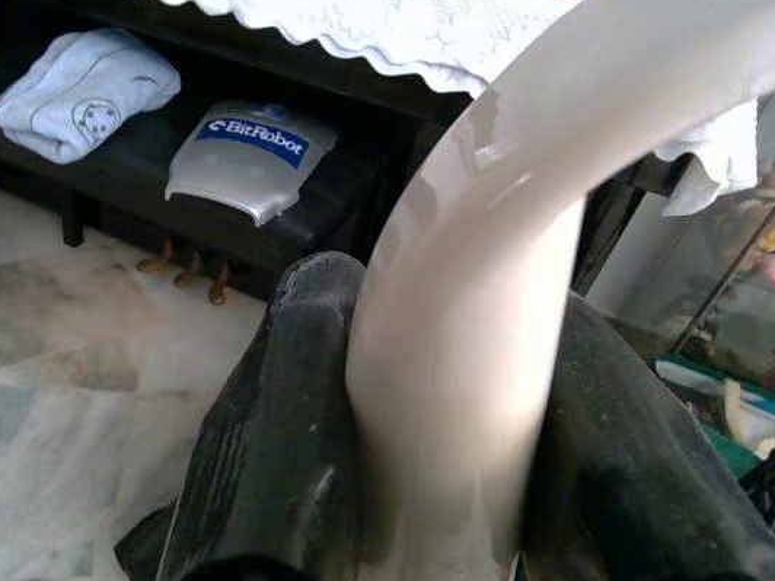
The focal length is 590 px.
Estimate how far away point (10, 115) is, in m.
0.757
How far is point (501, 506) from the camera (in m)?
0.064
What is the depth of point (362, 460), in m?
0.064
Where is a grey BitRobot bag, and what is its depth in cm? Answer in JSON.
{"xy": [255, 155], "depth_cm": 75.1}
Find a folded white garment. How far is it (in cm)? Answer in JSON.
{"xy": [88, 89], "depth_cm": 78.5}
